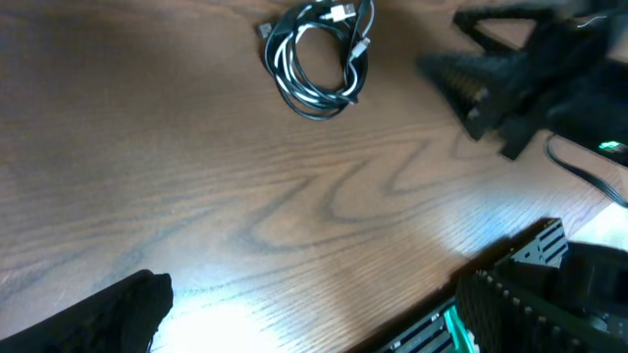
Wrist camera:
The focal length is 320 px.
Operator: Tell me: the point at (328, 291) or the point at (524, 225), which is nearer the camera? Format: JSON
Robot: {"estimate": "point at (328, 291)"}
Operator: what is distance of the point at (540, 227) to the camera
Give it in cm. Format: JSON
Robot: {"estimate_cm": 57.5}
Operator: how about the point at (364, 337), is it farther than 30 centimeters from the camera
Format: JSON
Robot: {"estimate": true}
